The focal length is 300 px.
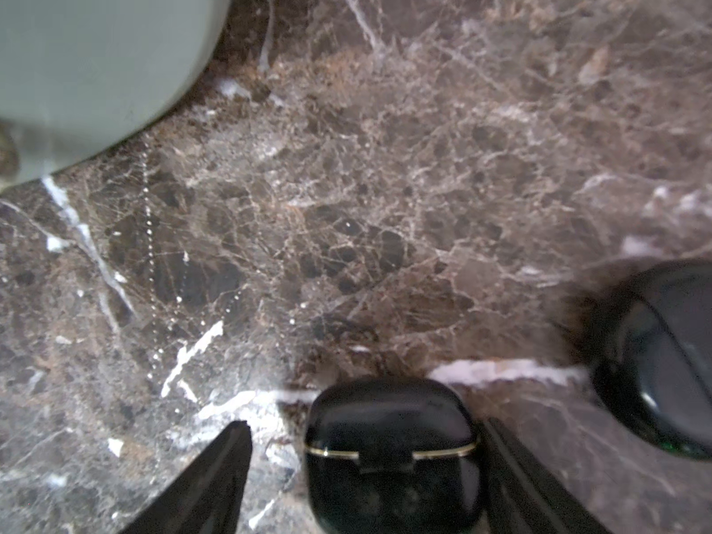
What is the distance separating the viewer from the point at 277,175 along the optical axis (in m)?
0.113

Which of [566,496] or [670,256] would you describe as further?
[670,256]

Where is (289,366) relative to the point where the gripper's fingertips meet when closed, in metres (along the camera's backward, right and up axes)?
(-0.016, -0.026, 0.016)

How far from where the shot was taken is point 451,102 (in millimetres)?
103

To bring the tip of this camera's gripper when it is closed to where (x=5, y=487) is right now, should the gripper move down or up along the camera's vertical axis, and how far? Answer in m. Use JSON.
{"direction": "down", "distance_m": 0.039}

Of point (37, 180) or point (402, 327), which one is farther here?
point (37, 180)

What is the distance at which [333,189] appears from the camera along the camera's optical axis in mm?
109

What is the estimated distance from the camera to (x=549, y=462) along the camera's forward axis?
0.315ft

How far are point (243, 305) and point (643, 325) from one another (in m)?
0.124

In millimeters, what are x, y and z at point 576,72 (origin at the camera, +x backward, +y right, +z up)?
(-97, 72, 59)

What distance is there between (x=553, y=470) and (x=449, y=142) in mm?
107

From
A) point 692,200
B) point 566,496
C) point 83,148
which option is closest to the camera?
point 566,496

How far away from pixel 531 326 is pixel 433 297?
3.3cm

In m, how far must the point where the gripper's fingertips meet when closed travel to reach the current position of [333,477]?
0.015

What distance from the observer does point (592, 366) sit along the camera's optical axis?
0.086 meters

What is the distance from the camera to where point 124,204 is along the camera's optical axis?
0.406 feet

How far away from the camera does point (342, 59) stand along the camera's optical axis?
0.110 metres

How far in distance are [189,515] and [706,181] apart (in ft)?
0.533

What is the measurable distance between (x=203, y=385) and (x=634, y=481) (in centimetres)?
15.0

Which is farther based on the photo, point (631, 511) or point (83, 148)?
point (83, 148)

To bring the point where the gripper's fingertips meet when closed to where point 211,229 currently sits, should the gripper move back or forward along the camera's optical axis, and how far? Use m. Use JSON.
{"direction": "forward", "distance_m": 0.022}

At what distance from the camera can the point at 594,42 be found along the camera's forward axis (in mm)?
96

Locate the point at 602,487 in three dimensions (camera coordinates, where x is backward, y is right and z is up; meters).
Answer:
(-0.094, 0.078, -0.065)

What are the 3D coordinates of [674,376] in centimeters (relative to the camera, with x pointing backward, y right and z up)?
(-7.5, 8.1, -2.6)

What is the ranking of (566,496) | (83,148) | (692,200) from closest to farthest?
(566,496) → (692,200) → (83,148)

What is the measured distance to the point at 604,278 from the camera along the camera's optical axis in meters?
0.094

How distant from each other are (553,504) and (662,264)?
0.221 ft
